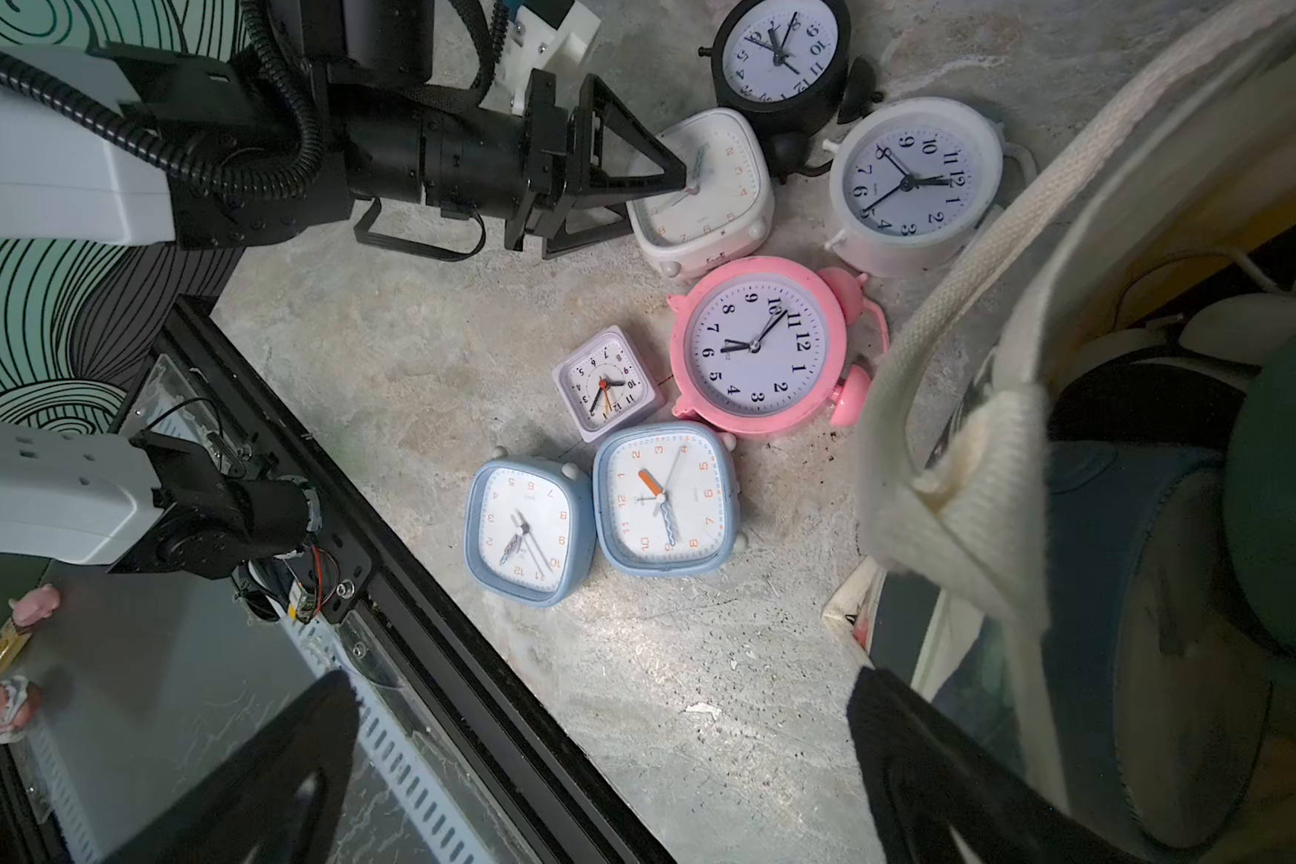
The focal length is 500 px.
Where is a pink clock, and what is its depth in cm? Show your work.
Pixel: (758, 332)
Edge pixels: (773, 257), (783, 430)
Span in pixels = √((783 − 773)² + (430 − 257)²) = 173 px
Physical span ≈ 10.2 cm
Distance = focal length × physical span ÷ span in pixels = 500 × 10.2 ÷ 173 = 29.5 cm
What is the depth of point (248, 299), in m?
0.55
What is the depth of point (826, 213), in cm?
34.3
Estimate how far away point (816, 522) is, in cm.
32.1
